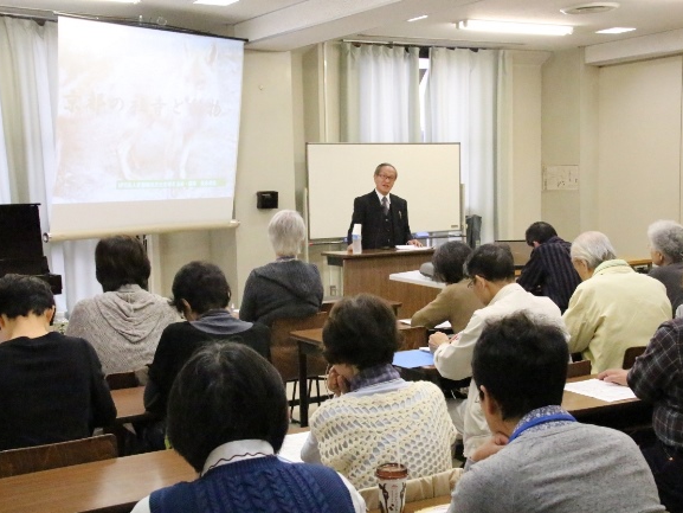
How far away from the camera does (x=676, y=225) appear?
15.6ft

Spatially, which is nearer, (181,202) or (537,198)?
(181,202)

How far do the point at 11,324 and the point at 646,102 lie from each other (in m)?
8.40

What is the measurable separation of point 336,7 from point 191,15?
4.99ft

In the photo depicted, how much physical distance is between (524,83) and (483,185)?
149cm

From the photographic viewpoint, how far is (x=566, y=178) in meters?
10.3

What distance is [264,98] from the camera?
8.02 meters

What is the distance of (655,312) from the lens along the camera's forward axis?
3796 mm

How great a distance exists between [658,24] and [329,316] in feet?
24.1

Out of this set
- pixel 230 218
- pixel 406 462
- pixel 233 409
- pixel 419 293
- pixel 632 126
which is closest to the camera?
pixel 233 409

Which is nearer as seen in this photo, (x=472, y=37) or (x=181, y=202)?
(x=181, y=202)

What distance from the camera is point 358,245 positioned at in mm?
7143

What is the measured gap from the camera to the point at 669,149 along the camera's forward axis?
948 centimetres

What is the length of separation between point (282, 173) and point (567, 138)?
3.91 meters

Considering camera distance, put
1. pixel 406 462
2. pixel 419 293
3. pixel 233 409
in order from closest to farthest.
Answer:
pixel 233 409
pixel 406 462
pixel 419 293

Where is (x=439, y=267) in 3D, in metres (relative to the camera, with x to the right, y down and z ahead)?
(0.50, 0.05, 4.31)

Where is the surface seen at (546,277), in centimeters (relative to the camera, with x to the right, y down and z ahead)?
(134, 14, 551)

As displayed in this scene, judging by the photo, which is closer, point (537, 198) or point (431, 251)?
point (431, 251)

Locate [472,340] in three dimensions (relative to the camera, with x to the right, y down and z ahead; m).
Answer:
(0.53, 0.34, 3.37)

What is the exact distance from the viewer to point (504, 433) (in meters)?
1.78

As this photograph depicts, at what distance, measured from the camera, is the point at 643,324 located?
378 centimetres

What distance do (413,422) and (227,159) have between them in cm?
568

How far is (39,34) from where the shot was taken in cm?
709
